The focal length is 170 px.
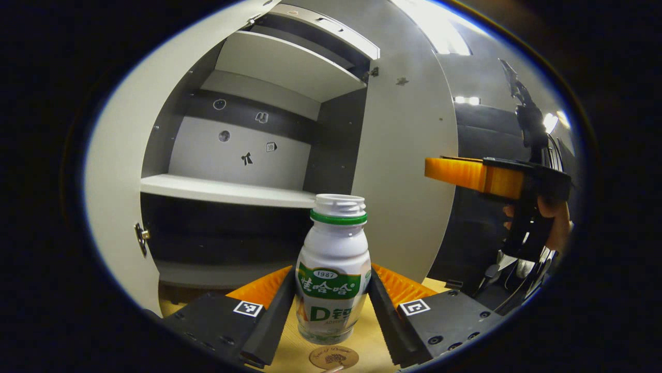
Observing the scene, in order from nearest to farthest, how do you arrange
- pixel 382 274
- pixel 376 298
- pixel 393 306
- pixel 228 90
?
pixel 393 306 → pixel 376 298 → pixel 382 274 → pixel 228 90

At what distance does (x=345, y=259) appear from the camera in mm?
94

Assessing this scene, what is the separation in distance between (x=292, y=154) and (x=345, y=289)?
234 millimetres

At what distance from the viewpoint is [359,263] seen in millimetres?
97

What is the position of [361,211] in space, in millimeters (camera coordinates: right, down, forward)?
(20, 16, 104)

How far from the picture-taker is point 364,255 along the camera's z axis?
10.3cm

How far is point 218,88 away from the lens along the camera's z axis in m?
0.160

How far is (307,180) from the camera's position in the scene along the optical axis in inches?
11.94

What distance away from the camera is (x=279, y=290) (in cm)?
9.0

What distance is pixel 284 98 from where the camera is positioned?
0.761 ft

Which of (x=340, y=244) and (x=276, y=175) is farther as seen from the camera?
(x=276, y=175)

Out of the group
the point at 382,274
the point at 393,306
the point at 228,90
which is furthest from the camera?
the point at 228,90

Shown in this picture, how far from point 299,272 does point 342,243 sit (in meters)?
0.043

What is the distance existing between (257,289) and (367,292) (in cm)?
8.8

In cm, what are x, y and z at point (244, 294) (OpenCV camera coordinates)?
(-5.6, 7.9, 7.8)

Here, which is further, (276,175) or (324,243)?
(276,175)

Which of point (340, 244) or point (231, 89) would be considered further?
point (231, 89)

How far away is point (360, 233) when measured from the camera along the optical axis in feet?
0.346

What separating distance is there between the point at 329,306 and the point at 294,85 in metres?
0.342

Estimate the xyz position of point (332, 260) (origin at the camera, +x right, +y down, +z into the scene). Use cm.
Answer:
(0.1, 4.9, 9.3)

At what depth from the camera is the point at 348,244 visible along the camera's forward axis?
0.097 m

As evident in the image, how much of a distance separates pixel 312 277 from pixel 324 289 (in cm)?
1.3
